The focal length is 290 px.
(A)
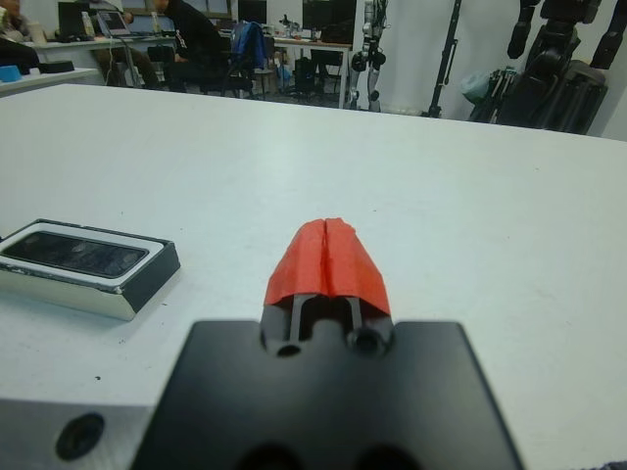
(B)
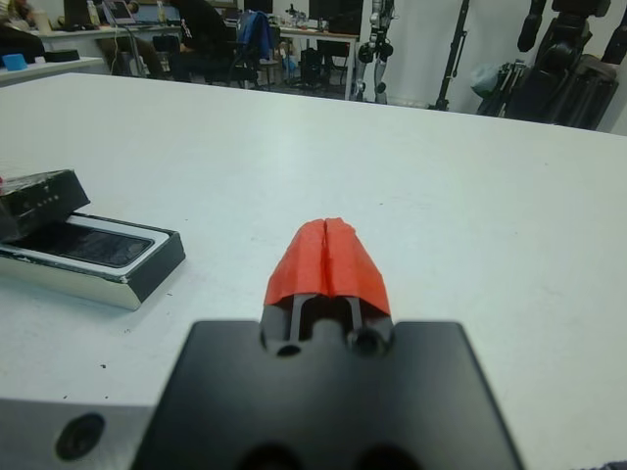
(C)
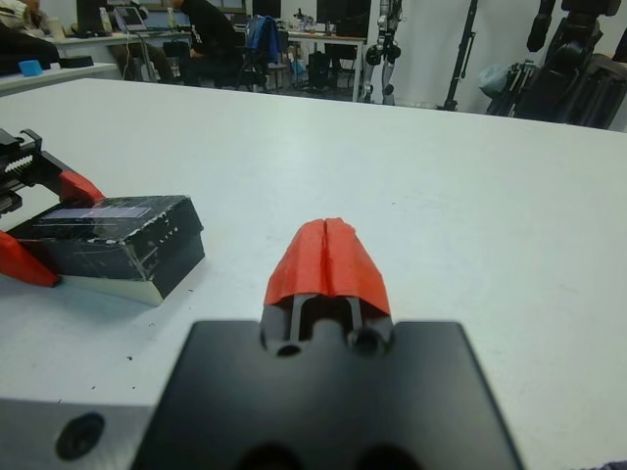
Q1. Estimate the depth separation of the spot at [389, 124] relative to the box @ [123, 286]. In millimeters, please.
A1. 310 millimeters.

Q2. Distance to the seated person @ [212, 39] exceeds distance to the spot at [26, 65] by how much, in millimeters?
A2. 1247 millimeters.

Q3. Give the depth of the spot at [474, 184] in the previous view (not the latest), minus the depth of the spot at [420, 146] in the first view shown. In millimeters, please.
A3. -117 millimeters.

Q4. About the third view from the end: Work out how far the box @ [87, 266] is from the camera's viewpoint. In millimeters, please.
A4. 161 millimeters.

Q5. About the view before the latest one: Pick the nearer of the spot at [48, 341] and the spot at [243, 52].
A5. The spot at [48, 341].

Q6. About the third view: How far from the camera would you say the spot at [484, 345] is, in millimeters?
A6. 148 millimeters.

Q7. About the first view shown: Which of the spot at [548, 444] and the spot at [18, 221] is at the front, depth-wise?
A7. The spot at [548, 444].

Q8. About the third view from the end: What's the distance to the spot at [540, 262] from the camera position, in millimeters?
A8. 212 millimeters.

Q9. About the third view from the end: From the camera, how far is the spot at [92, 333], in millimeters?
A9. 150 millimeters.

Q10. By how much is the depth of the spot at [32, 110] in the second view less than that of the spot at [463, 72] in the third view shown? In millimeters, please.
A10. 1803 millimeters.

